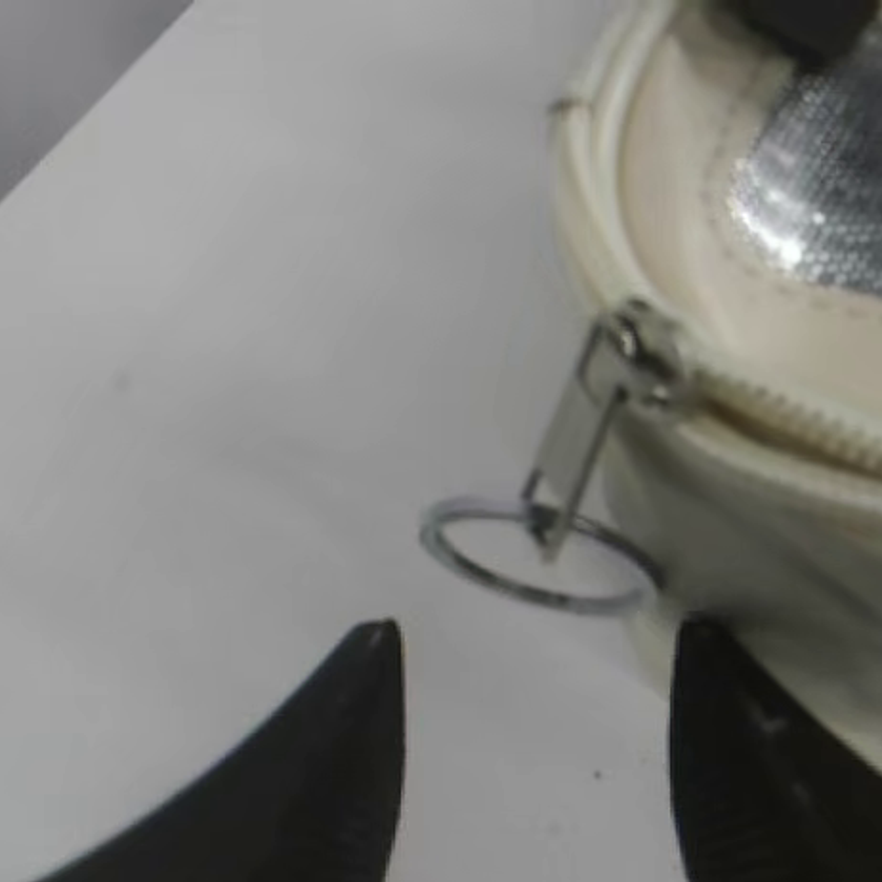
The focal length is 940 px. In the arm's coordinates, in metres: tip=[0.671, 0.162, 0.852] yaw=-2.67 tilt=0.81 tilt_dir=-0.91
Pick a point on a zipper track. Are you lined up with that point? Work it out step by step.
Zipper track: pixel (860, 449)
Where the gripper would land if lowered straight down: (615, 769)
Offset right in the image ≈ 0.036 m
Offset up in the image ≈ 0.018 m
Image right, in the arm's axes = (cos(yaw), sin(yaw)) = (cos(-2.67), sin(-2.67)) = (-0.891, -0.454)
Image up, in the arm's axes = (-sin(yaw), cos(yaw)) = (0.454, -0.891)
Move = offset right * image right + offset up * image up = 0.036 * (-0.891, -0.454) + 0.018 * (0.454, -0.891) = (-0.024, -0.032) m
New position = tip + move = (0.671, 0.162) + (-0.024, -0.032) = (0.647, 0.130) m
Length of the move = sqrt((-0.024)^2 + (-0.032)^2) = 0.040 m
Lined up (within 0.02 m)? 0.040 >= 0.02, so no
